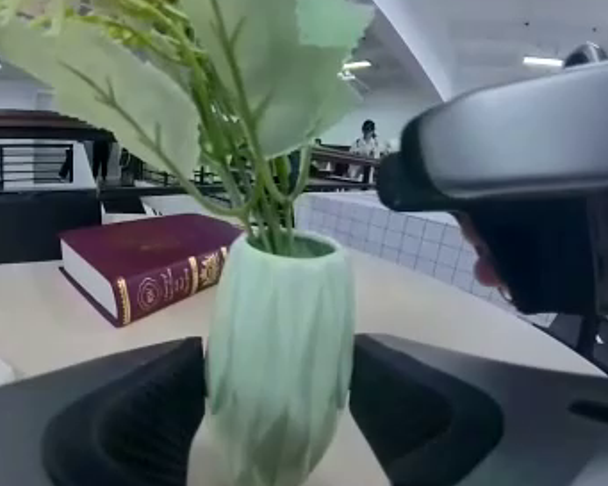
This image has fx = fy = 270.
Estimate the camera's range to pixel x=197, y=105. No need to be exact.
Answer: 59 mm.
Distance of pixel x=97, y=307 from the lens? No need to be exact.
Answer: 210 mm.
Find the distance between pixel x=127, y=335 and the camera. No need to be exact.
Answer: 191 mm.
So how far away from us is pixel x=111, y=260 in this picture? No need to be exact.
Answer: 214 mm.
